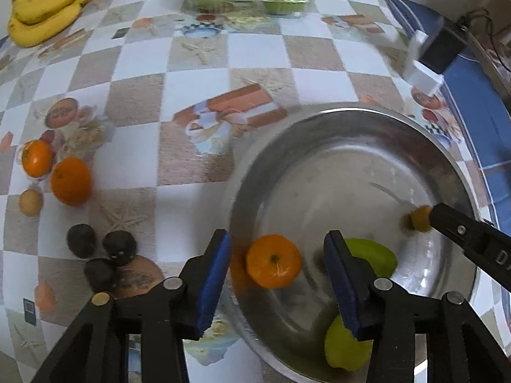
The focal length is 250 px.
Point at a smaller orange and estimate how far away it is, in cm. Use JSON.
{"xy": [273, 262], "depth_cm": 15.3}
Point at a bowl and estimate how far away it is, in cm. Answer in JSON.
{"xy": [351, 169], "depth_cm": 21.7}
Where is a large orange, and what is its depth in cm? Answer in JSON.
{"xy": [70, 181], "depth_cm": 15.1}
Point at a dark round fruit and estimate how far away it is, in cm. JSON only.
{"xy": [121, 245], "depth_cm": 15.2}
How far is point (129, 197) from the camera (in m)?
0.183
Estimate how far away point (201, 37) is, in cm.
26.0
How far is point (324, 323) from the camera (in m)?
0.165
